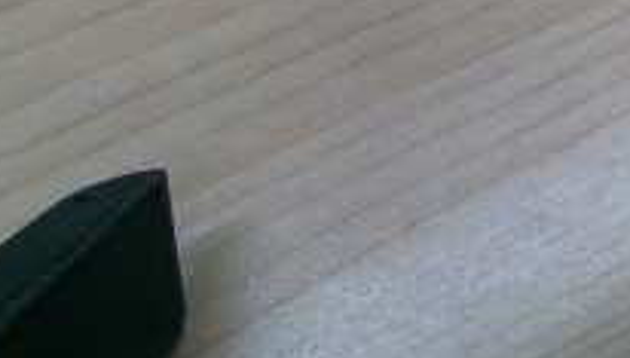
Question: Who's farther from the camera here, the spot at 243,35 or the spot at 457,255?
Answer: spot at 243,35

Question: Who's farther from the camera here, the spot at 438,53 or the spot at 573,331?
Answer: spot at 438,53

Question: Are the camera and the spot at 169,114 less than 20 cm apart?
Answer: Yes.

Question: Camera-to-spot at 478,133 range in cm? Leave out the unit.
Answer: 13.8

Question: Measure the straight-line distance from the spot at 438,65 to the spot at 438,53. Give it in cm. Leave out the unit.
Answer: 0.3

